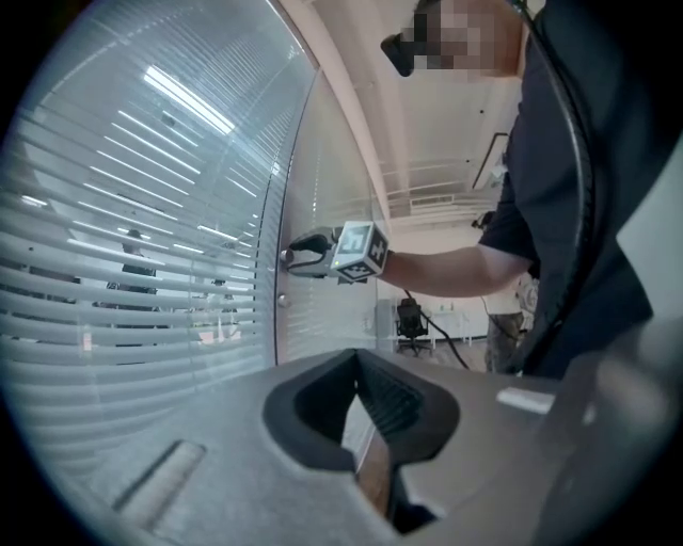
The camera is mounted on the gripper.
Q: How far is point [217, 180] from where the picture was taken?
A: 21.4 centimeters
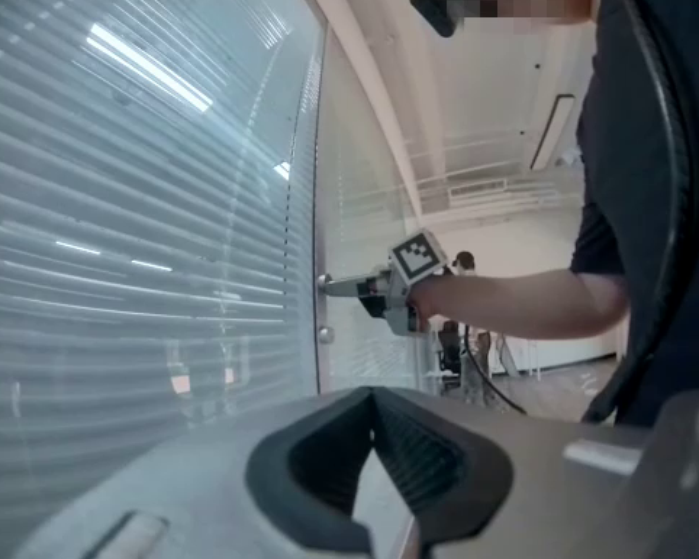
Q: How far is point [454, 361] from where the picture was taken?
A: 240.4 centimeters
